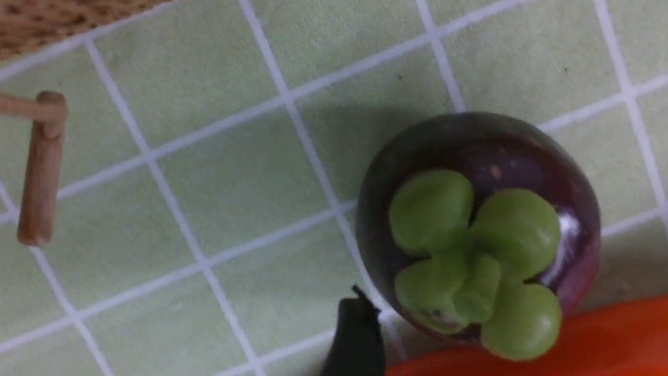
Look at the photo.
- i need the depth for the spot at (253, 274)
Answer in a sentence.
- The camera is separated from the spot at (253, 274) by 210 millimeters.
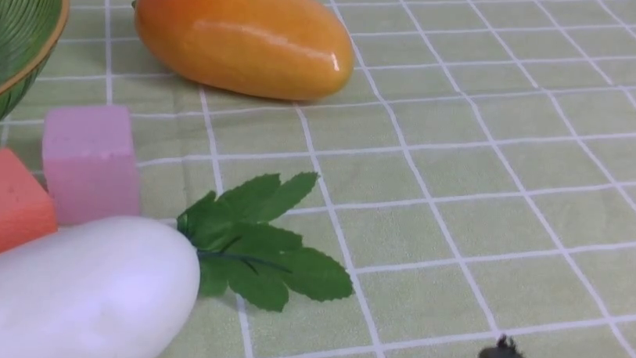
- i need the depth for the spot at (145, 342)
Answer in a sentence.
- The camera is separated from the spot at (145, 342) by 226 millimeters.
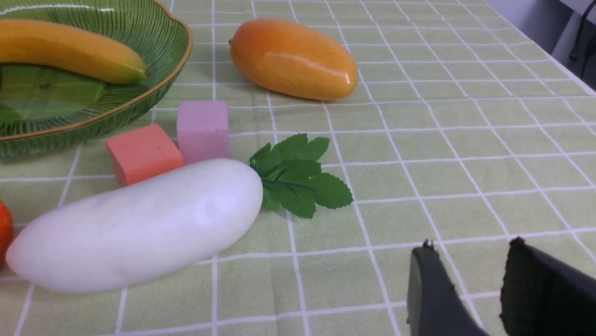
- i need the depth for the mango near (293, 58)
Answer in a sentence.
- The camera is separated from the mango near (293, 58) by 354 millimeters.
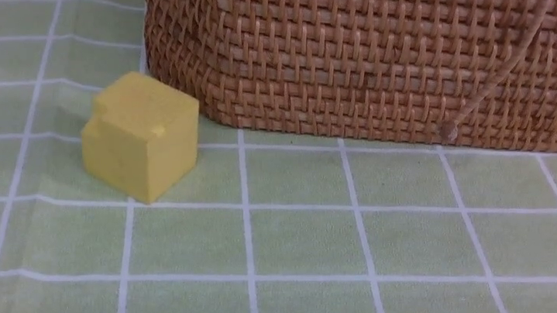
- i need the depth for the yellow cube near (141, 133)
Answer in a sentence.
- The camera is separated from the yellow cube near (141, 133) by 270 millimeters.
